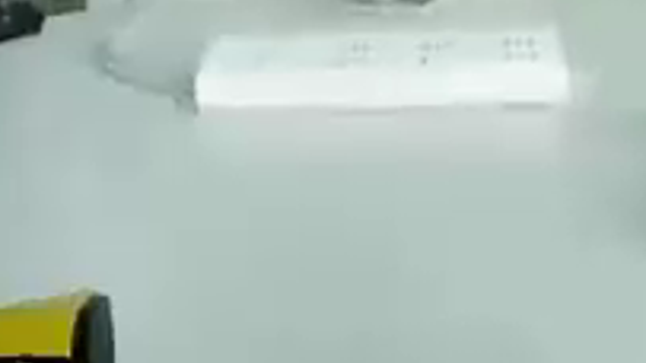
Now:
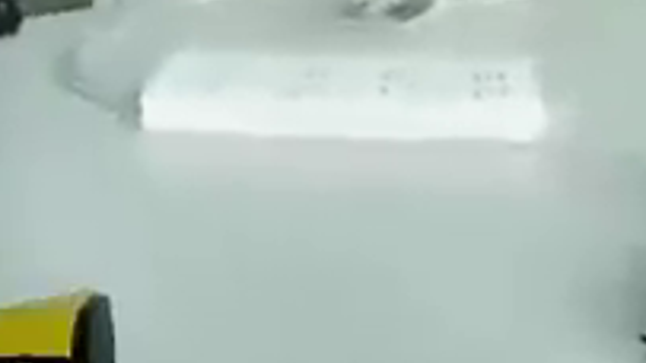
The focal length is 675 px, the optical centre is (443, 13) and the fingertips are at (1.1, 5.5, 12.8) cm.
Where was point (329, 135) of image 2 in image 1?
[374, 102]
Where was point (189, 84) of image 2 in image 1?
[235, 63]
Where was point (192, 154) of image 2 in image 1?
[245, 129]
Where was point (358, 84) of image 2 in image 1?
[399, 54]
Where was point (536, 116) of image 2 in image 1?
[560, 78]
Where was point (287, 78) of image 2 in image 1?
[332, 50]
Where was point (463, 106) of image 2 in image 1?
[496, 70]
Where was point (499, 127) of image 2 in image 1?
[529, 89]
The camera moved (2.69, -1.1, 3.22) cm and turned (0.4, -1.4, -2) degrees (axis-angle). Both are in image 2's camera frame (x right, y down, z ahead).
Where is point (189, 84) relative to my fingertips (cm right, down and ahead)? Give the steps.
In image 1: (235, 63)
Lens distortion: too large to triangulate
Estimated depth ~ 33.1 cm
Right of the camera ~ -13.1 cm
Down from the camera ~ 3.7 cm
From the fingertips = (right, down, depth) - fingertips = (-13.1, 3.7, 33.1) - (1.1, 5.5, 12.8) = (-14.2, -1.8, 20.3) cm
Between the fingers? no
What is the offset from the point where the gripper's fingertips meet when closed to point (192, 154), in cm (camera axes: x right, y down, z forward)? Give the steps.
In image 1: (245, 129)
Lens distortion: too large to triangulate
Estimated depth ~ 30.9 cm
Right of the camera ~ -12.2 cm
Down from the camera ~ 6.9 cm
From the fingertips = (right, down, depth) - fingertips = (-12.2, 6.9, 30.9) - (1.1, 5.5, 12.8) = (-13.3, 1.4, 18.1) cm
Between the fingers? no
